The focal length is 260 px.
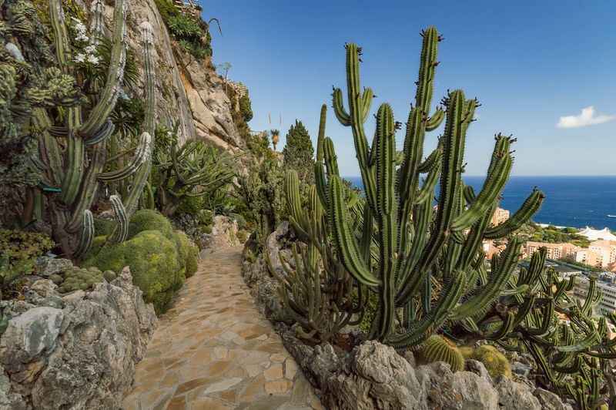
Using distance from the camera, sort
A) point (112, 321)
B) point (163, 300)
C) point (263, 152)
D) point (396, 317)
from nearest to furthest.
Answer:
point (112, 321), point (396, 317), point (163, 300), point (263, 152)

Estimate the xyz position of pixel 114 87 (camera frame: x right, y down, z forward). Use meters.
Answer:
(-3.07, -1.86, 4.19)

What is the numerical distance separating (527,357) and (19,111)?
8798 millimetres

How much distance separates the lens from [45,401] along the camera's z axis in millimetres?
1979

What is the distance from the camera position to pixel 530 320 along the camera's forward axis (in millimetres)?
4207

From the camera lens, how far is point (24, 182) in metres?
2.91

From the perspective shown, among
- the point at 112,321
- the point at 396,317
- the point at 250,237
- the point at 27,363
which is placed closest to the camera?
the point at 27,363

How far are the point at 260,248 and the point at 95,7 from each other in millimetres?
6093

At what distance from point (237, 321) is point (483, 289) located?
3.55 meters

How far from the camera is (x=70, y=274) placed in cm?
307

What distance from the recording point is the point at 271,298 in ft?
15.3

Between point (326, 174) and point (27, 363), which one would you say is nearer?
point (27, 363)

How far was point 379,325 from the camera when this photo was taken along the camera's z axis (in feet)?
8.61

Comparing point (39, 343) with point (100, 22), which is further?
point (100, 22)

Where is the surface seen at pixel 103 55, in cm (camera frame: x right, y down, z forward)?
(-344, -252, 446)

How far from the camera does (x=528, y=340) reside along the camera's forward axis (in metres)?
3.40

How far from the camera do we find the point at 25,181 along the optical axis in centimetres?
288

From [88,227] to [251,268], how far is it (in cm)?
335

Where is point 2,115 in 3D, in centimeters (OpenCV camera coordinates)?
(-261, -77, 226)

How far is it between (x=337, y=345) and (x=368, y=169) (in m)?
2.27

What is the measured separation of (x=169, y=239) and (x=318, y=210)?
3471mm

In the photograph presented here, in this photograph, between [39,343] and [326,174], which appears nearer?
[39,343]

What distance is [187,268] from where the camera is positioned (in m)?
6.72
